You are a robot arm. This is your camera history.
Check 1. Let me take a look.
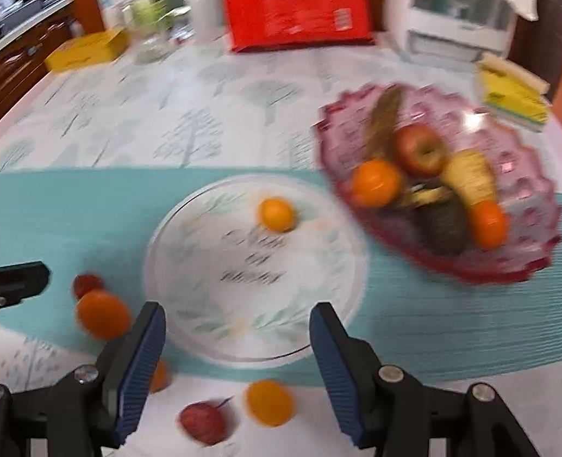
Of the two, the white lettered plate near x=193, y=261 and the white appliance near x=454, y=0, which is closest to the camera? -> white lettered plate
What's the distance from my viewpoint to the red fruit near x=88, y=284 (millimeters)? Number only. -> 250
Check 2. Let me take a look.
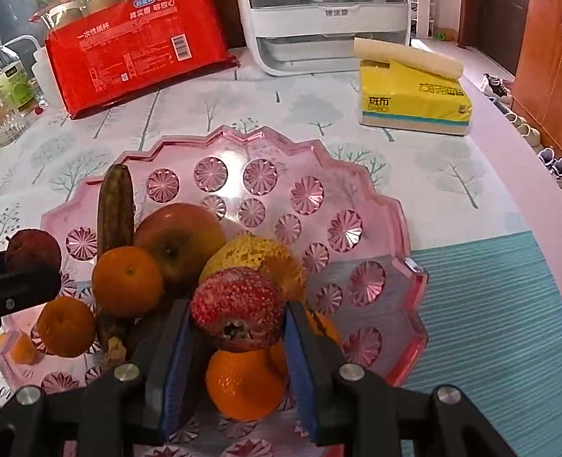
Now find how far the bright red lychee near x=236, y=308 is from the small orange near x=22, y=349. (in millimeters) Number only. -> 170
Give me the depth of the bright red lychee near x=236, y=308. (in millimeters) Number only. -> 102
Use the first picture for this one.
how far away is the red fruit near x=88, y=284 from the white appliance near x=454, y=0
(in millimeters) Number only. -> 712
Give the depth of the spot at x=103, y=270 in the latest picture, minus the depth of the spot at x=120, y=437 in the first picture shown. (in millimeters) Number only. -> 115
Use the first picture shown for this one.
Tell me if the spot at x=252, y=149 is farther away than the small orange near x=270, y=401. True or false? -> true
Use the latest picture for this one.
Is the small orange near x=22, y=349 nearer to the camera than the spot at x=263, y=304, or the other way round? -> spot at x=263, y=304
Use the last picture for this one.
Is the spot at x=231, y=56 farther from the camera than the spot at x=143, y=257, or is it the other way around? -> spot at x=231, y=56
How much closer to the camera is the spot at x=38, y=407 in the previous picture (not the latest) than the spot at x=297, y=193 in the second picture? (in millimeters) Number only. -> 197
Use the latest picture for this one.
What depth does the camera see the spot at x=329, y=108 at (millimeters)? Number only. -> 404
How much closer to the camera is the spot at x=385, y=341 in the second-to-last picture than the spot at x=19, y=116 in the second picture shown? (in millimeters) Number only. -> 213
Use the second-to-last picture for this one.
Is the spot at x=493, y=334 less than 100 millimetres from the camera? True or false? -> false
